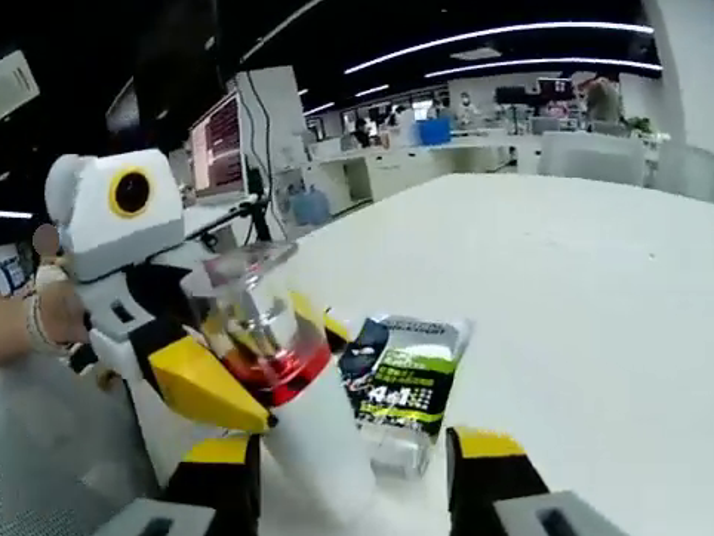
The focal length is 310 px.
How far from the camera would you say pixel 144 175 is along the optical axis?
139 millimetres

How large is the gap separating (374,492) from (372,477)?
0.019 m

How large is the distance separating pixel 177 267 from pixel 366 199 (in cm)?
397.9

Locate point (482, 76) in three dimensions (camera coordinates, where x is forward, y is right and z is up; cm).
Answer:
(452.0, 222.0, 349.8)

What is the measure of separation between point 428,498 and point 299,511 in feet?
0.279

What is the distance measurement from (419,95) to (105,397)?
621.3 centimetres

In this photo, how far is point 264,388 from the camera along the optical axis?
0.317 feet

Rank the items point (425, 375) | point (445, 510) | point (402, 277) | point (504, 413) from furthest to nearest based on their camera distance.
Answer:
point (402, 277), point (425, 375), point (504, 413), point (445, 510)

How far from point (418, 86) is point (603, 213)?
576.7 cm

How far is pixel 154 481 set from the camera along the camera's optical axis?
0.183 meters

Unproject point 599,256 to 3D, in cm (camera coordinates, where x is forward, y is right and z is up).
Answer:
(35.4, 35.1, 2.5)

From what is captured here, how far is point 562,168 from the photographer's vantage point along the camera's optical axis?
0.966 m

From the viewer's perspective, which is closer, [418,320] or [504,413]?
[504,413]

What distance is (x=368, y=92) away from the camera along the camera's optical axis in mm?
5466

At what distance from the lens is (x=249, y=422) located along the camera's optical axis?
0.086 m

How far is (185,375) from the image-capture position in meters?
0.087

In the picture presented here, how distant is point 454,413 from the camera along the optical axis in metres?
0.208

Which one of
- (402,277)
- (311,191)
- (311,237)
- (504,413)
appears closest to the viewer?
(504,413)

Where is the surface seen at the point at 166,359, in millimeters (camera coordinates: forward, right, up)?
(91, -67, -30)

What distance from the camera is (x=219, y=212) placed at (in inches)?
23.43

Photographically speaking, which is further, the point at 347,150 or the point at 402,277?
the point at 347,150

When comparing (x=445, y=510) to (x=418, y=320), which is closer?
(x=445, y=510)

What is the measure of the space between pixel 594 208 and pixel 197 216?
34.81 inches
